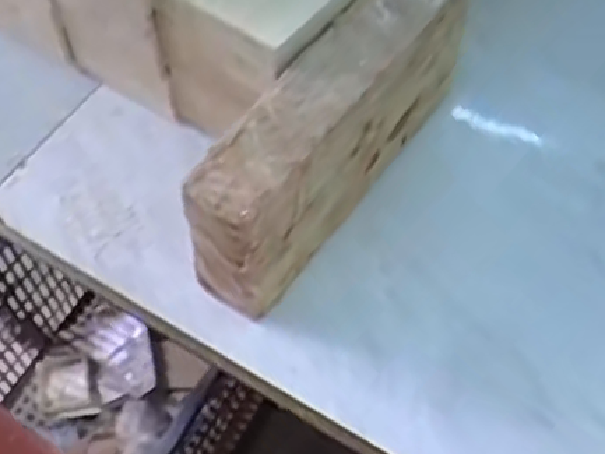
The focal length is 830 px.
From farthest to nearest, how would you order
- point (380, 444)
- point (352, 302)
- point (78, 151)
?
point (78, 151) > point (352, 302) > point (380, 444)

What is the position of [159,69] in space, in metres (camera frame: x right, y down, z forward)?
(-0.087, -0.096, 0.510)

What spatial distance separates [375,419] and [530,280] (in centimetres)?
11.9

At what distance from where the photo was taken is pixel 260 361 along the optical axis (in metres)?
0.450

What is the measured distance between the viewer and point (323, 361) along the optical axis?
0.446m

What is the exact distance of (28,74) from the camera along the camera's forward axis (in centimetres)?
58.9

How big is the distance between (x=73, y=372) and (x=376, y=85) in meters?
0.873

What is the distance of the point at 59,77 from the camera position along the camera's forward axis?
58.4cm

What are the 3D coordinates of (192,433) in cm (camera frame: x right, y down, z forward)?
(-12.5, 23.5, 93.7)

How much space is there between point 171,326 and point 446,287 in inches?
6.13

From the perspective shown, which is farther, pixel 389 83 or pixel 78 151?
pixel 78 151

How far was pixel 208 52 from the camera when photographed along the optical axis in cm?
46.2

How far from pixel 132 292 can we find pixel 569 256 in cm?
24.9

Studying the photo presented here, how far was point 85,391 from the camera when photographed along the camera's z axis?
3.786 feet

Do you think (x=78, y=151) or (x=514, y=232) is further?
(x=78, y=151)

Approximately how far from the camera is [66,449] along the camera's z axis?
1102 millimetres

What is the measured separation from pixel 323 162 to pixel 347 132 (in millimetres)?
24

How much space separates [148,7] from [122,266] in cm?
14.8

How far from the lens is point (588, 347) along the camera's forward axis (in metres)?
0.446

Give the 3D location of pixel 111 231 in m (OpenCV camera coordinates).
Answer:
(-0.115, 0.003, 0.498)

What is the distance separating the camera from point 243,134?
1.328 ft

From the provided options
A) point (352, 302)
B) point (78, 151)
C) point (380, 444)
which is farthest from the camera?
point (78, 151)
